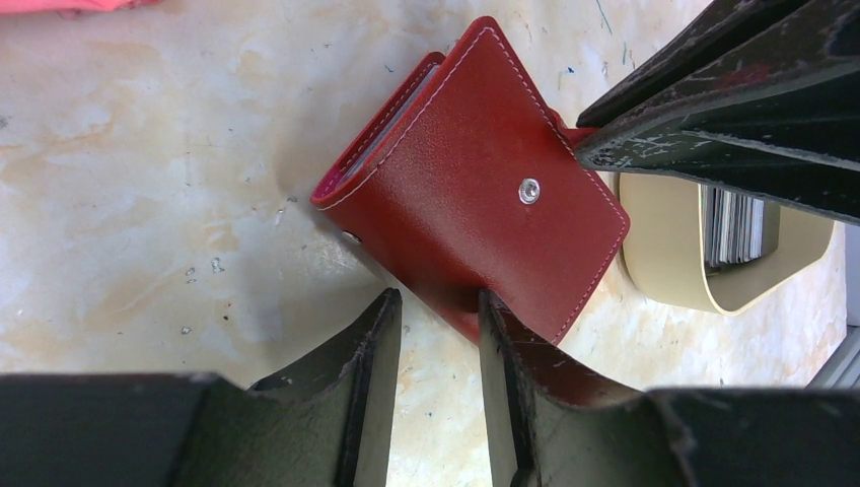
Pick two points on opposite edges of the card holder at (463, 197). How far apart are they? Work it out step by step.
Actual span ≈ 7.4 cm
Opposite edges: (413, 291), (558, 121)
Span in the image = √((558 − 413)² + (291 − 121)²) = 223 px
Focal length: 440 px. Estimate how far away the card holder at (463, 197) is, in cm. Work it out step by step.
Distance = focal length × actual span ÷ span in the image = 440 × 7.4 ÷ 223 = 14.6 cm
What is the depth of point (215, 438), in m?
0.03
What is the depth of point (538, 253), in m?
0.15
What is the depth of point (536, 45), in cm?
18.7
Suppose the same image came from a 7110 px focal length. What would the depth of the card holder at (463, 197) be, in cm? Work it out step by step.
Distance = focal length × actual span ÷ span in the image = 7110 × 7.4 ÷ 223 = 235.9 cm
